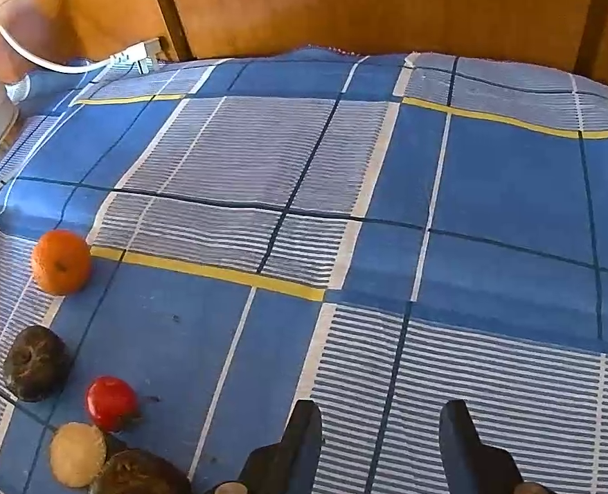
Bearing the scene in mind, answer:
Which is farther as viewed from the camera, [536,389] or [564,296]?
[564,296]

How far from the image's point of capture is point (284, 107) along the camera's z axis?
0.978 ft

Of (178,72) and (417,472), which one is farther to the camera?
(178,72)

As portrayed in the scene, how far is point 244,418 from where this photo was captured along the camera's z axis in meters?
0.175

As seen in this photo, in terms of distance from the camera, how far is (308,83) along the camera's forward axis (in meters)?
0.311

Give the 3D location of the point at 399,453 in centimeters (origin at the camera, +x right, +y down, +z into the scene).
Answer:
(3.7, 8.2, 15.3)

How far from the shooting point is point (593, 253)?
0.611 feet

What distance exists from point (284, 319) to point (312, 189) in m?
0.082

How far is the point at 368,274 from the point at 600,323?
0.118 metres

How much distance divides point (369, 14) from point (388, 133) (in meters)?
0.140

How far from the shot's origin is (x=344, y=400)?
171 mm

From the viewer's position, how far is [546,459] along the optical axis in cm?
13.7

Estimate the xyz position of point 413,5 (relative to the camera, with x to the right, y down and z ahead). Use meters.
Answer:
(0.080, -0.202, 0.303)

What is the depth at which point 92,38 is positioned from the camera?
0.411m

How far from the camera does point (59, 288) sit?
223 mm

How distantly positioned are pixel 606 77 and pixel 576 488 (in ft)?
1.087

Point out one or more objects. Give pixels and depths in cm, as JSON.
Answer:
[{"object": "cloth", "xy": [525, 228], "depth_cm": 20.3}]

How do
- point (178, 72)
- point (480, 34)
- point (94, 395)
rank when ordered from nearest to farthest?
point (94, 395)
point (480, 34)
point (178, 72)
